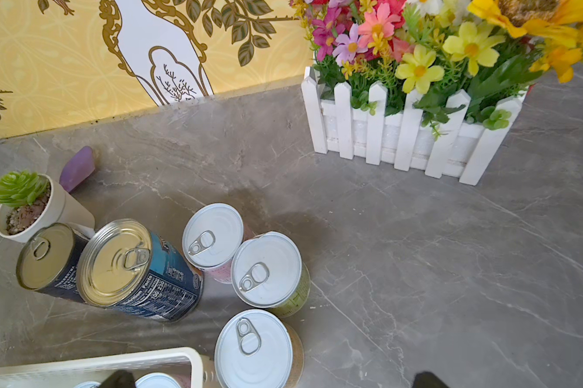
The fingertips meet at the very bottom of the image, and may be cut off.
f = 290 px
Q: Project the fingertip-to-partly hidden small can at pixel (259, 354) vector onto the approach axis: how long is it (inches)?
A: 5.1 inches
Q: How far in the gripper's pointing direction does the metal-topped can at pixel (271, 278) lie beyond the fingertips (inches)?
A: 7.1 inches
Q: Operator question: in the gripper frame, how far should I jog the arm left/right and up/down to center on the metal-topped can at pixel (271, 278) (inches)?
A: 0.1 inches to the right, 3.8 inches down
